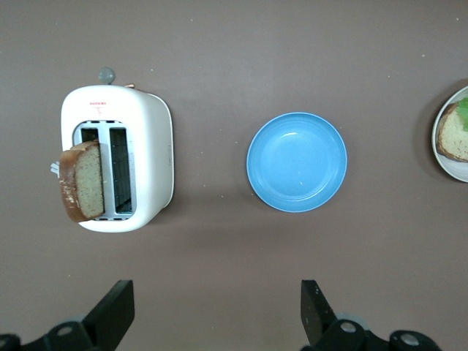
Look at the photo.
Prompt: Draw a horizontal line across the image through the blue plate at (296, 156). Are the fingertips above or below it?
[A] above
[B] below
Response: [B] below

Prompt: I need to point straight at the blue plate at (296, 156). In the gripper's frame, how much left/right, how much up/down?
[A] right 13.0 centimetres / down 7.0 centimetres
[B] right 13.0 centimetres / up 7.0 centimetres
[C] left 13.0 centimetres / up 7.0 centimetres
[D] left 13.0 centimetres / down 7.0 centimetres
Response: [B] right 13.0 centimetres / up 7.0 centimetres

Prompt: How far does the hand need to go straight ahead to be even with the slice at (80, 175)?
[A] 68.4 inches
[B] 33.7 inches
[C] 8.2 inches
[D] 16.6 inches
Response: [C] 8.2 inches

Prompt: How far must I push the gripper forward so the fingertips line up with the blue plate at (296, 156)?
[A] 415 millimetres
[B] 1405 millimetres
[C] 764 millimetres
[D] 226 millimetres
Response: [A] 415 millimetres

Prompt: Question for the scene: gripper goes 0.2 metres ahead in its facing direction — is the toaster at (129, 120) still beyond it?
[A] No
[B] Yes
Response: [B] Yes

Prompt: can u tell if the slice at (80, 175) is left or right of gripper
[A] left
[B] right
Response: [A] left

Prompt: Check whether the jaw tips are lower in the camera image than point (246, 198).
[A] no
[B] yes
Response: [B] yes

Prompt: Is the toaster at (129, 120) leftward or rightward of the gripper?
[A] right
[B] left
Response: [B] left

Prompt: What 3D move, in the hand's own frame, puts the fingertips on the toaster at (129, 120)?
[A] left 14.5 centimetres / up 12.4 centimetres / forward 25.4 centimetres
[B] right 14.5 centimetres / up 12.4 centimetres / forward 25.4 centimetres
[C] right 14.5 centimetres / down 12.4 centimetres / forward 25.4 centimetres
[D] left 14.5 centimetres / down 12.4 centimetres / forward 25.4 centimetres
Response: [A] left 14.5 centimetres / up 12.4 centimetres / forward 25.4 centimetres

